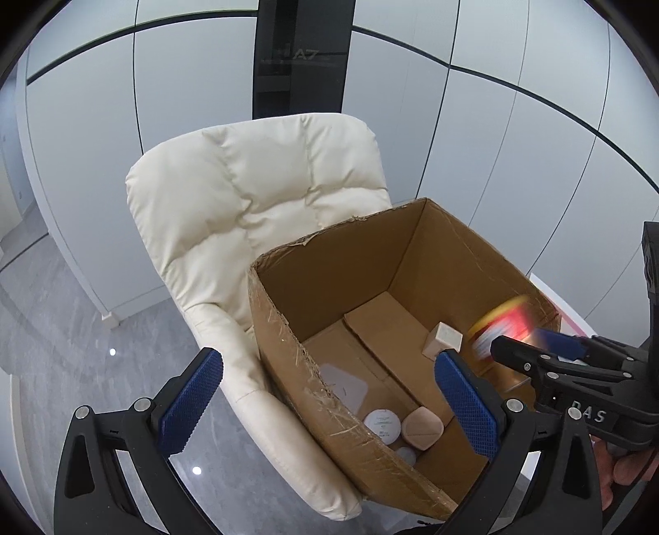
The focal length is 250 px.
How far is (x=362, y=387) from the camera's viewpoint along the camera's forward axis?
33.7 centimetres

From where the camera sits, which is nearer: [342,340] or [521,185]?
[342,340]

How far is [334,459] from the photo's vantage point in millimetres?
220

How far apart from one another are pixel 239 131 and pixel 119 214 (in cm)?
59.1

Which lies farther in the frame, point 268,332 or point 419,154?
point 419,154

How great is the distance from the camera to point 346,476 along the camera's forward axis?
0.704 ft

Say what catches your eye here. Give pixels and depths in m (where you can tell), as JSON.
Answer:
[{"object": "cream padded chair", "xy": [247, 185], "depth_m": 0.392}, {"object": "can", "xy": [501, 325]}, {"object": "beige puff", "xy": [422, 426], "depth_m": 0.306}, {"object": "white round compact", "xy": [382, 421], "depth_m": 0.302}]

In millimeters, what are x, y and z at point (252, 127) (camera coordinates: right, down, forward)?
(-130, -263, 370)

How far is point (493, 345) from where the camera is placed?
14.9 cm

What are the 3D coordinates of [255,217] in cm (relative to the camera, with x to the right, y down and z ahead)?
(-12.8, -10.9, 43.2)

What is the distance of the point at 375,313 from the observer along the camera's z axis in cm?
45.8

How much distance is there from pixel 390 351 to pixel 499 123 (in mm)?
1320

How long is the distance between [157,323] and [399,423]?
3.175ft

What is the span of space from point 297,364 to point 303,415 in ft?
0.310

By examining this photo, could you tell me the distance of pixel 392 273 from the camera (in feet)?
1.514

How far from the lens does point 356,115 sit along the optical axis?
910mm

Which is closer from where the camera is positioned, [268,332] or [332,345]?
[268,332]

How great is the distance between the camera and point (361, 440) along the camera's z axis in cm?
13.9
